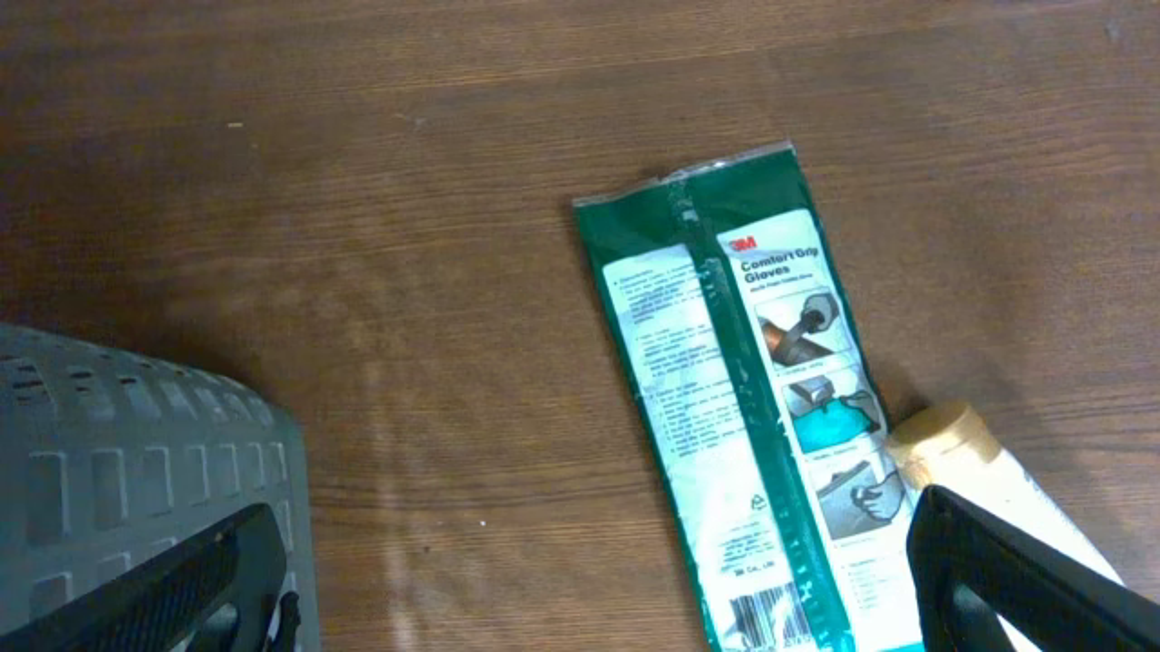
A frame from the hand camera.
In the camera's frame, with x right, y down, z forward, what is the (x, y, z) position of the packet in centimeters? (8.3, -1.1, 33.9)
